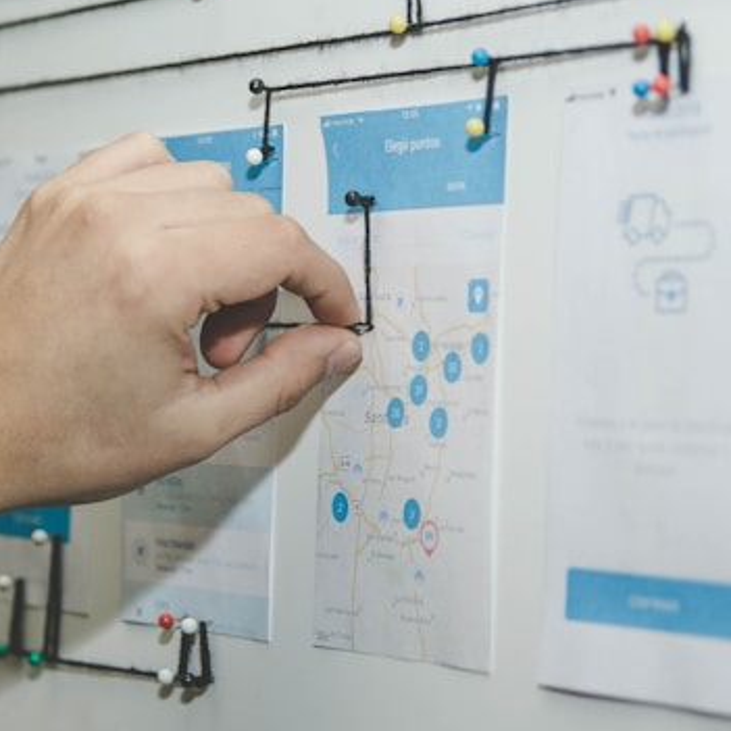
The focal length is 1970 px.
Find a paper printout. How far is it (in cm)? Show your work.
Position in the image: (415, 390)
Edges: (402, 657), (427, 107)
Apparent size = sqrt((427 - 402)^2 + (657 - 107)^2) = 551 px
Actual size: about 19.0 cm
Depth = focal length * actual size / apparent size = 1970 * 19.0 / 551 = 67.9 cm
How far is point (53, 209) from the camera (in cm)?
66.5
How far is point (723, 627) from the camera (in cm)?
61.3
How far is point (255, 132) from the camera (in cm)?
72.9
